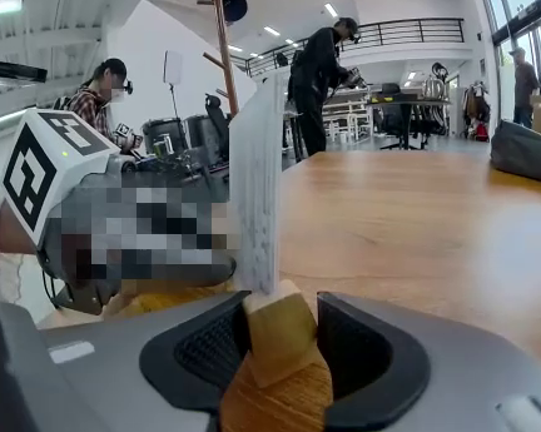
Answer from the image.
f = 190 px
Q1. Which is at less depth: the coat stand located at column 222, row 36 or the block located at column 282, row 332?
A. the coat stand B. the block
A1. B

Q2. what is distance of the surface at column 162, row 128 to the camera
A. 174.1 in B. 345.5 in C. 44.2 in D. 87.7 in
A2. D

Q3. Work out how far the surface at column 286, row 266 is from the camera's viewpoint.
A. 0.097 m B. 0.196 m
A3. B

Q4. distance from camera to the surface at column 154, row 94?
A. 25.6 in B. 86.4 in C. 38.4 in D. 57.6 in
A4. B

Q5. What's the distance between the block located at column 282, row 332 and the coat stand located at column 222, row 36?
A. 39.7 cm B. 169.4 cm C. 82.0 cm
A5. C

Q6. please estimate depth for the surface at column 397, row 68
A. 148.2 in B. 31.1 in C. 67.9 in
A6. A

